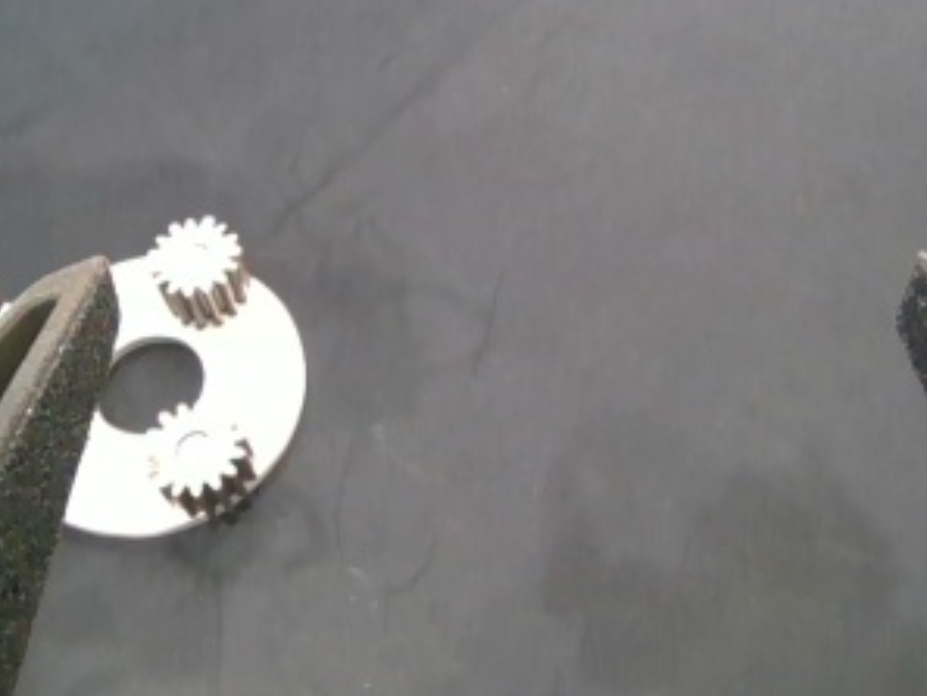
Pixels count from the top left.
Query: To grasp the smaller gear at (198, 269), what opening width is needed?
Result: 1.5 in
